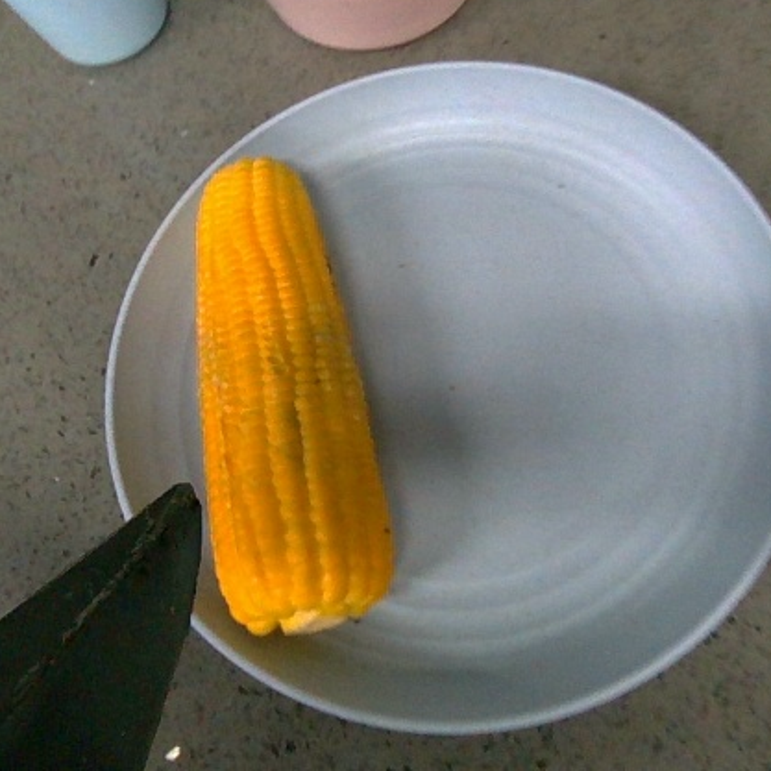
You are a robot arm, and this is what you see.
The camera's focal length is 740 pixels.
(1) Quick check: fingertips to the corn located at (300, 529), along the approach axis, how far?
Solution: 6.8 cm.
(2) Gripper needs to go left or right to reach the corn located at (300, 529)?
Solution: Left.
